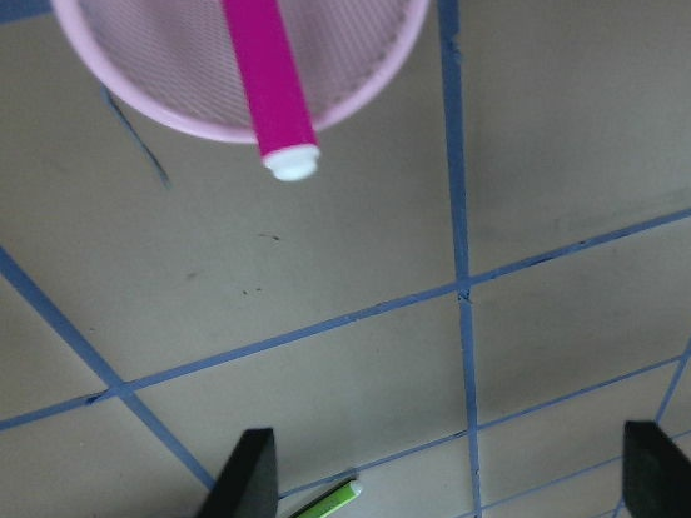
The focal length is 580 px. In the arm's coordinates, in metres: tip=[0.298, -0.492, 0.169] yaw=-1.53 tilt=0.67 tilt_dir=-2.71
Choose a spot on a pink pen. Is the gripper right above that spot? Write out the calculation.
Pink pen: pixel (271, 81)
Where the gripper would land: (318, 121)
Offset right in the picture ~ -0.026 m
Offset up in the picture ~ 0.081 m
Picture right, in the arm's axes = (cos(yaw), sin(yaw)) = (cos(-1.53), sin(-1.53)) = (0.041, -0.999)
Picture up, in the arm's axes = (-sin(yaw), cos(yaw)) = (0.999, 0.041)
Move = offset right * picture right + offset up * picture up = -0.026 * (0.041, -0.999) + 0.081 * (0.999, 0.041) = (0.080, 0.029) m
New position = tip + move = (0.298, -0.492) + (0.080, 0.029) = (0.378, -0.463) m
Length of the move = sqrt(0.080**2 + 0.029**2) = 0.085 m
Lined up (within 0.02 m)? 0.085 >= 0.02, so no
